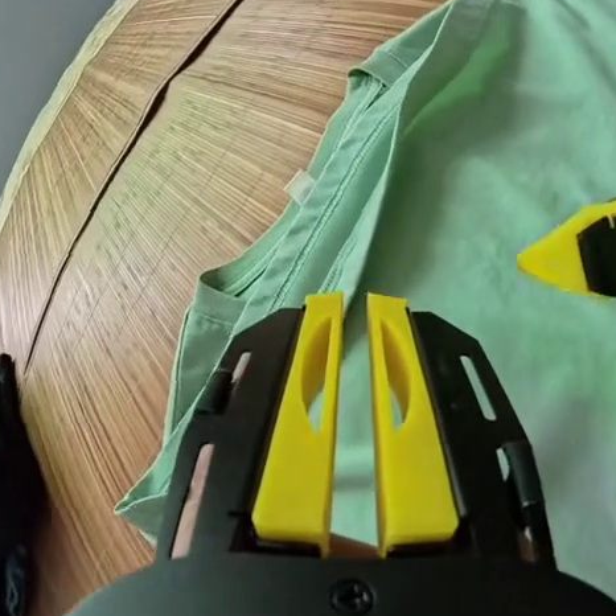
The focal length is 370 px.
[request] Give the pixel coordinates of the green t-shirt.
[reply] (559, 191)
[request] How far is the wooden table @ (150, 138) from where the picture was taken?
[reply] 46.5 cm.
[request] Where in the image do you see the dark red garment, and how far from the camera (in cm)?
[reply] No dark red garment visible.
